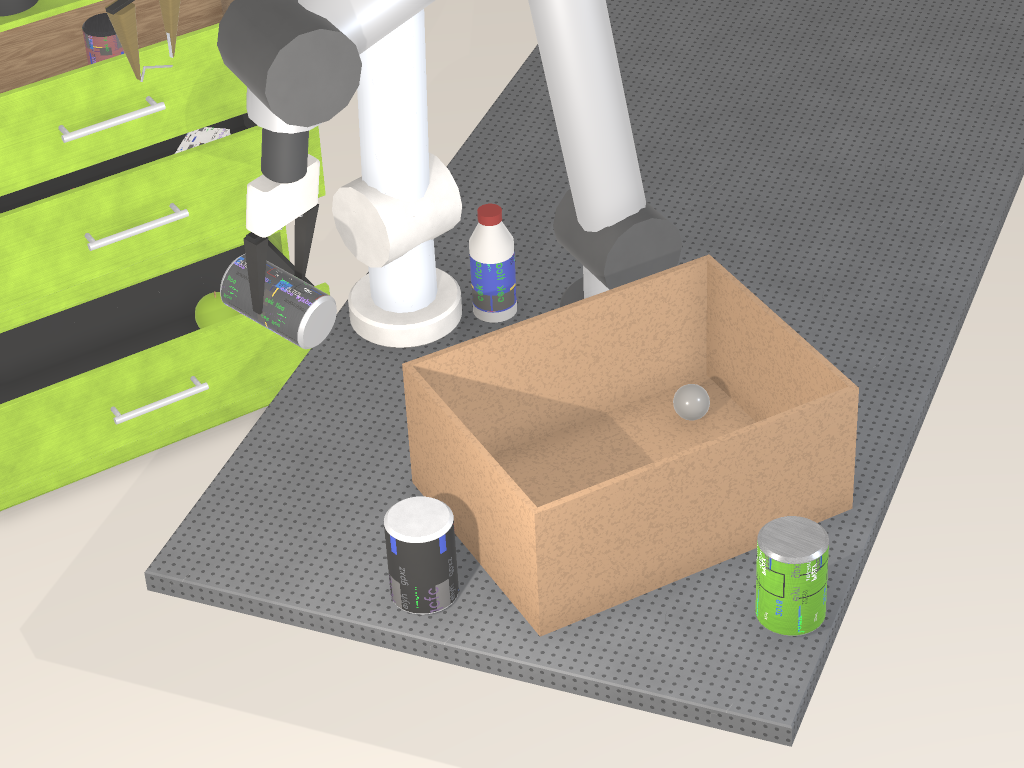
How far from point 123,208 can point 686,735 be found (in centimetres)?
109.0

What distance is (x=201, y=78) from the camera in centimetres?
347.3

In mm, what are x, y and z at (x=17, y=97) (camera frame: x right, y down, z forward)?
(-672, -390, 3328)

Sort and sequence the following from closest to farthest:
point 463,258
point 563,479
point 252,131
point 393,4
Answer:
point 393,4 < point 563,479 < point 463,258 < point 252,131

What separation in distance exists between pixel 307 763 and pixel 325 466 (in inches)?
29.06

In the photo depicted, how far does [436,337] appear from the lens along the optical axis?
3.012m

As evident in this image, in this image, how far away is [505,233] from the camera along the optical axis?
2989 mm

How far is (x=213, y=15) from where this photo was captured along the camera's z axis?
12.245 ft

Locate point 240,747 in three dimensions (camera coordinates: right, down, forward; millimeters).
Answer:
(-383, 513, 3456)

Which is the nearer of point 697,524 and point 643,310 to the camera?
point 697,524

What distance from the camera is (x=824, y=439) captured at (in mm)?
2649

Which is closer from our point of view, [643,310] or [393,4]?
[393,4]

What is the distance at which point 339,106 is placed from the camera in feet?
8.298

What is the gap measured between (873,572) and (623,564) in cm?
117.9

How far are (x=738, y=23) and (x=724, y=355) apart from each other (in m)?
0.897

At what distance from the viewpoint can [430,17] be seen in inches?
201.37

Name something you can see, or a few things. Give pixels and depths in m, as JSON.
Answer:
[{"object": "bottle", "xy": [492, 267], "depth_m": 2.995}]

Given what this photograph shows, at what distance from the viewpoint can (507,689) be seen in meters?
3.525
